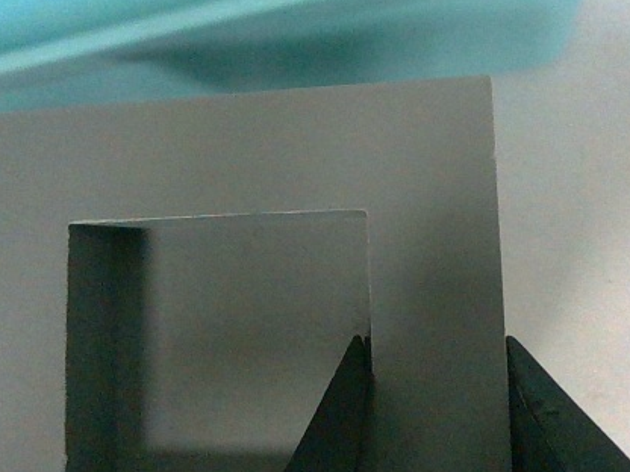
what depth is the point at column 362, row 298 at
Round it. Maybe 10cm.
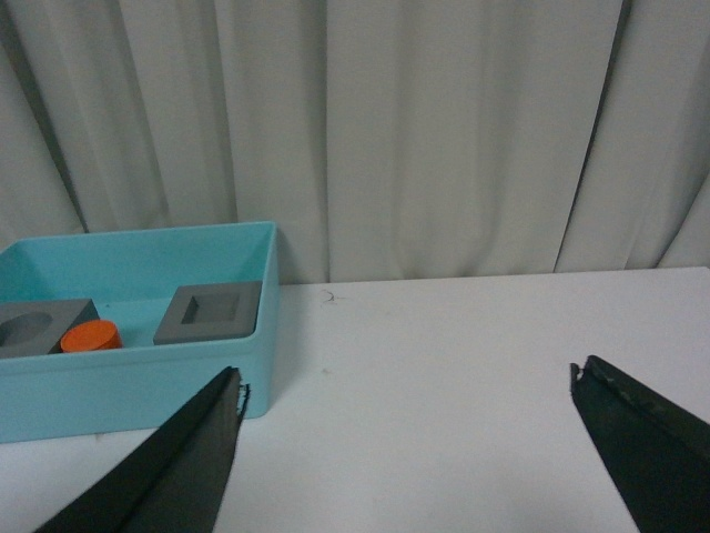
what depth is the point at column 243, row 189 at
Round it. Maybe 54cm.
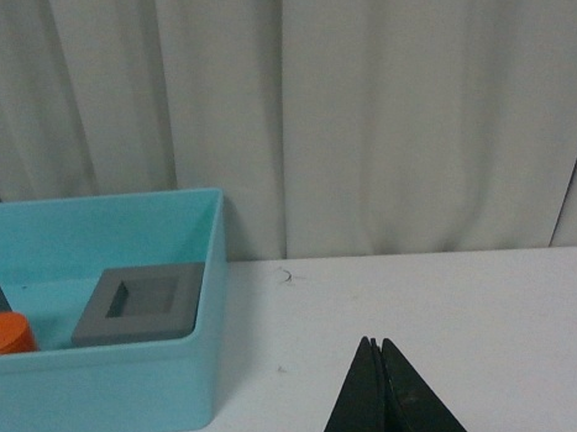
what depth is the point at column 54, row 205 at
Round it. Maybe 53cm.
